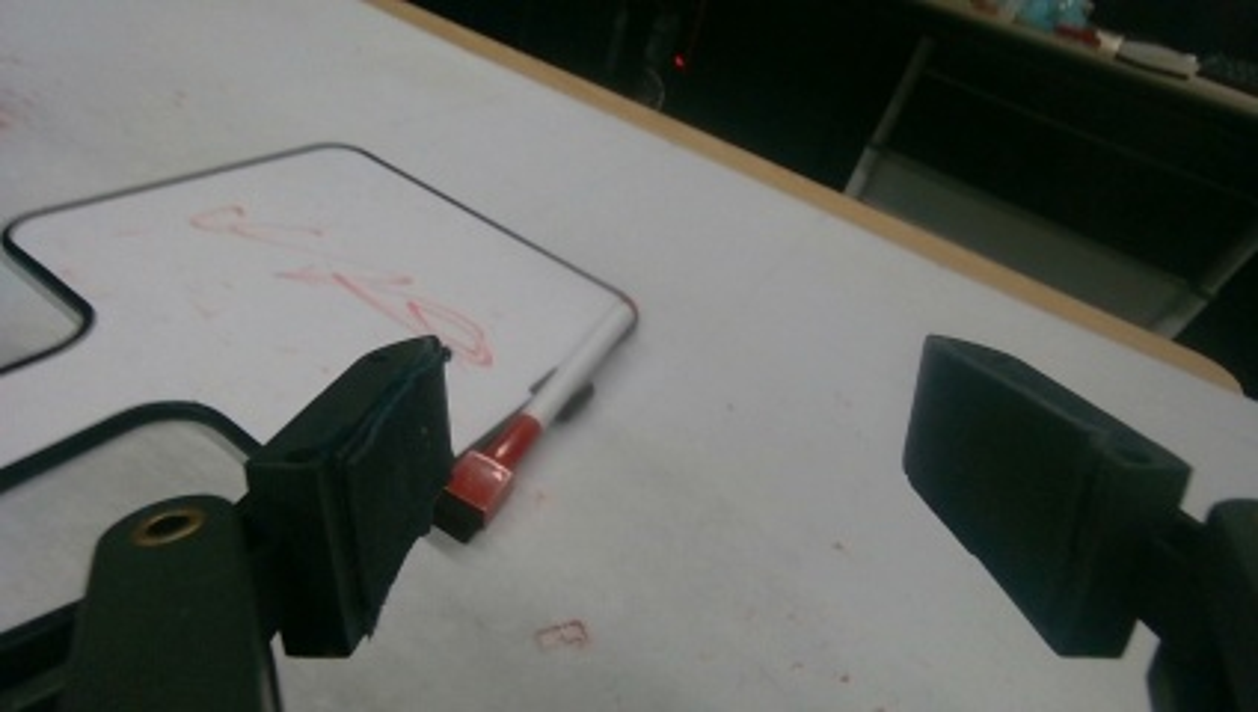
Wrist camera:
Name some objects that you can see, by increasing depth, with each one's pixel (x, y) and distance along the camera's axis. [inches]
1. red whiteboard marker: [482, 479], 7.6 in
2. small whiteboard: [232, 295], 9.4 in

